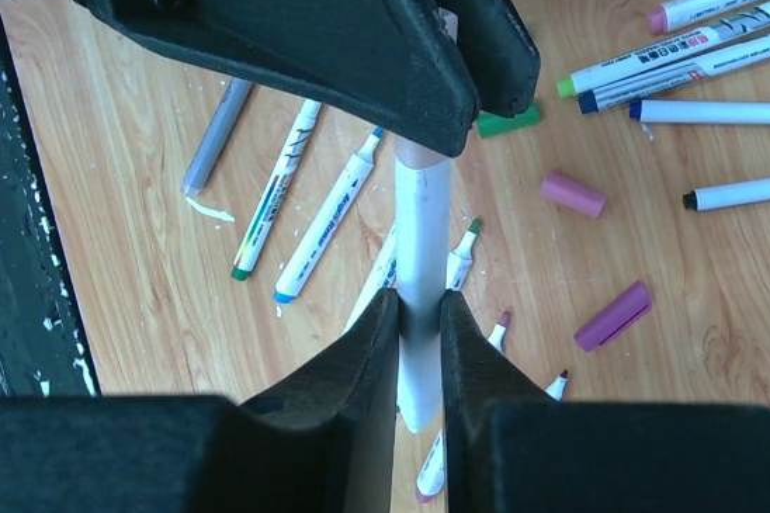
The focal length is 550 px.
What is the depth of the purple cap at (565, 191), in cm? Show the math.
Real size ~ 3.1 cm
Edges: (542, 181), (602, 209)
Size in pixels = sqrt((602 - 542)**2 + (209 - 181)**2) = 66 px
Depth = focal length * real size / size in pixels = 550 * 3.1 / 66 = 25.8 cm
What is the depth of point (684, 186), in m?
0.258
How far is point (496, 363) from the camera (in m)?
0.095
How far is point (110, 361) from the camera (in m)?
0.340
